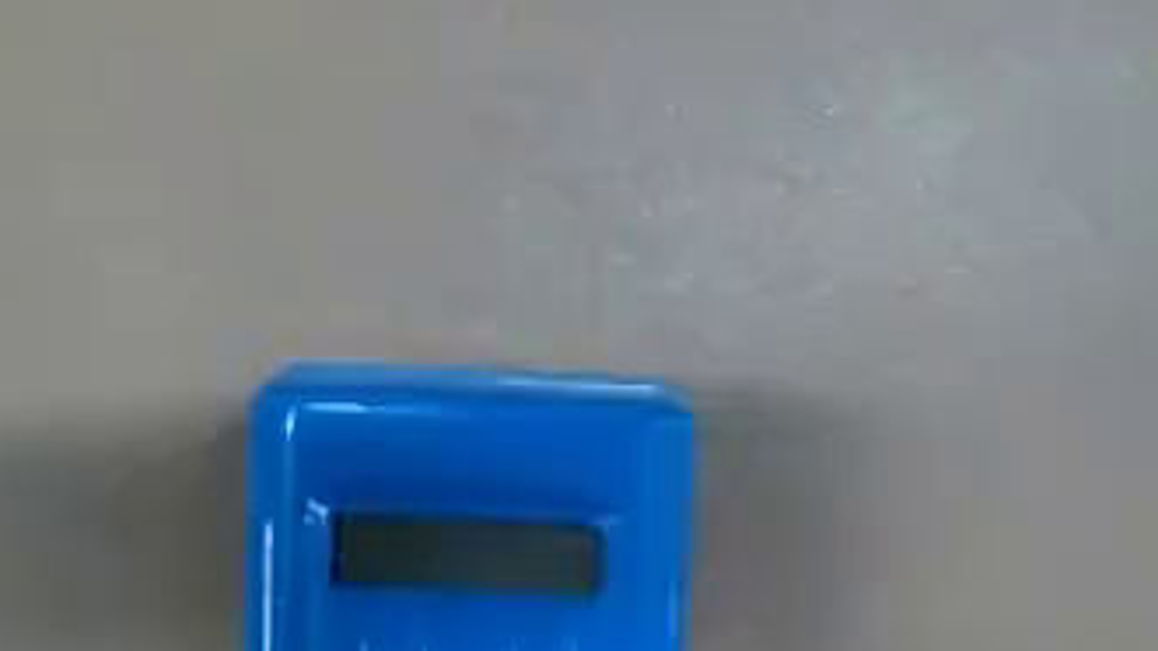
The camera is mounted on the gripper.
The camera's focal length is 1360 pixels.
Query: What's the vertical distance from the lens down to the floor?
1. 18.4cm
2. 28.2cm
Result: 1.
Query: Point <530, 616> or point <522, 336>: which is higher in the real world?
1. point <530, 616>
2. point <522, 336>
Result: 1.
